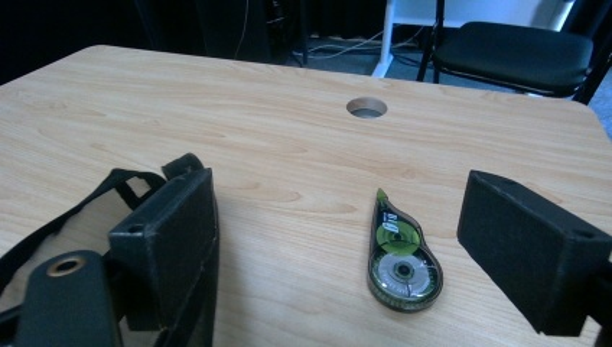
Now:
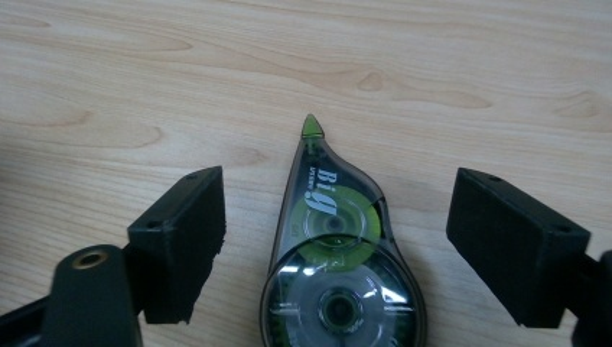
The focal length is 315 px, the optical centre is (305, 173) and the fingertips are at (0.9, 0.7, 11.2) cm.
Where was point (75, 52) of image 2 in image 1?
[243, 151]
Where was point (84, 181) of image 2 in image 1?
[264, 216]
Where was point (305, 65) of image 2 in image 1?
[371, 163]
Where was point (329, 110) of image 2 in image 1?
[387, 187]
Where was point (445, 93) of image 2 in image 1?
[450, 181]
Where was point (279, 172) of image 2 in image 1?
[364, 216]
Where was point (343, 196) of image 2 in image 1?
[400, 225]
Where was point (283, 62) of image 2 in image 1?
[359, 161]
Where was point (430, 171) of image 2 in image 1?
[443, 219]
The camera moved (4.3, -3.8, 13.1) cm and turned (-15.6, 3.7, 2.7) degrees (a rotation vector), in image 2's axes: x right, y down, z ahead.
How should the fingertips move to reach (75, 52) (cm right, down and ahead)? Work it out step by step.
Match in image 1: (243, 151)
Lens distortion: small
With the camera's turn undone = (243, 151) rotated by (15.6, -3.7, -2.7) degrees = (214, 64)
Disparity in x = 214 - 75 = 139 px
Pixels from centre = 214 - 305 = -91 px
Depth = (focal length * move right - pixels from centre * move ahead) / disparity = (315 * 4.3 - (-91) * 13.1) / 139 = (1354.5 - (-1192.1)) / 139 = 2546.6 / 139 = 18.3 cm
Right of the camera: about -13.5 cm
Down from the camera: about -7.1 cm
From the fingertips = (right, down, depth) - fingertips = (-13.5, -7.1, 18.3) - (0.9, 0.7, 11.2) = (-14.4, -7.8, 7.1) cm
Between the fingers? no
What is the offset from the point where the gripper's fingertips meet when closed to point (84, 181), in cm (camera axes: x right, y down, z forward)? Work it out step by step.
Match in image 1: (264, 216)
Lens distortion: small
With the camera's turn undone = (264, 216) rotated by (15.6, -3.7, -2.7) degrees = (243, 132)
Disparity in x = 243 - 84 = 159 px
Pixels from centre = 243 - 305 = -62 px
Depth = (focal length * move right - pixels from centre * move ahead) / disparity = (315 * 4.3 - (-62) * 13.1) / 159 = (1354.5 - (-812.2)) / 159 = 2166.7 / 159 = 13.6 cm
Right of the camera: about -9.7 cm
Down from the camera: about 0.4 cm
From the fingertips = (right, down, depth) - fingertips = (-9.7, 0.4, 13.6) - (0.9, 0.7, 11.2) = (-10.6, -0.3, 2.4) cm
Between the fingers? no
